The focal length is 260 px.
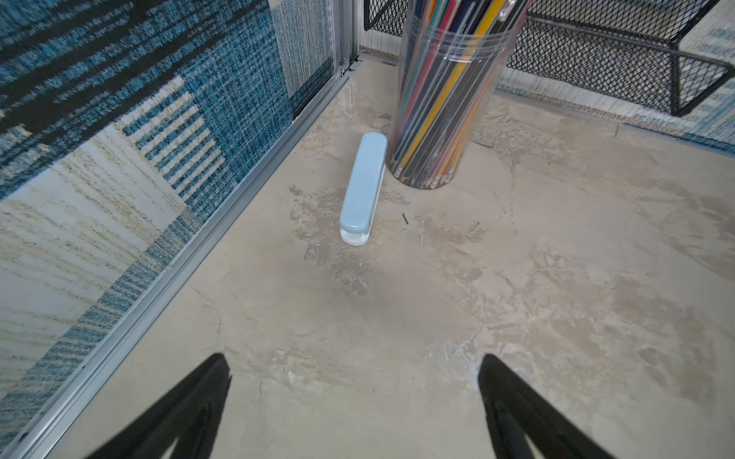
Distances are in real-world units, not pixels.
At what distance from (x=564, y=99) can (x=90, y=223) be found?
1.917 feet

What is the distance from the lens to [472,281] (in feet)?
0.80

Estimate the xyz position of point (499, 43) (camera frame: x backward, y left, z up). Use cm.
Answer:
(-19.0, -10.6, 12.4)

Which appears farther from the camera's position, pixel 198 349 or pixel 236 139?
pixel 236 139

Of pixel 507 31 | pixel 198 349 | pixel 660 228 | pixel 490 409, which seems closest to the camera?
pixel 490 409

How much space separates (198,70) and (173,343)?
0.24m

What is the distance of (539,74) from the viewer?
35.6cm

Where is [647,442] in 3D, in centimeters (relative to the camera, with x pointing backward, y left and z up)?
(-18.3, -20.6, -14.6)

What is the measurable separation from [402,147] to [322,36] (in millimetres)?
239

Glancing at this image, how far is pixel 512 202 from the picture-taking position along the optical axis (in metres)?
0.29

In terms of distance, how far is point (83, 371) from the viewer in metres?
0.22

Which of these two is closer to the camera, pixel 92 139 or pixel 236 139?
pixel 92 139

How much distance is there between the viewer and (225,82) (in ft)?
0.91

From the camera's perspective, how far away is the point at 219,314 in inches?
9.12

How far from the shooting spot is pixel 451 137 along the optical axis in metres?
0.25

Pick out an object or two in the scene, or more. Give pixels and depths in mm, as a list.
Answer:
- light blue stapler (363, 186): 254 mm

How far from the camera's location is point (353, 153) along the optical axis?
1.092 ft

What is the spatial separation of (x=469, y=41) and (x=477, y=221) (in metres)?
0.16
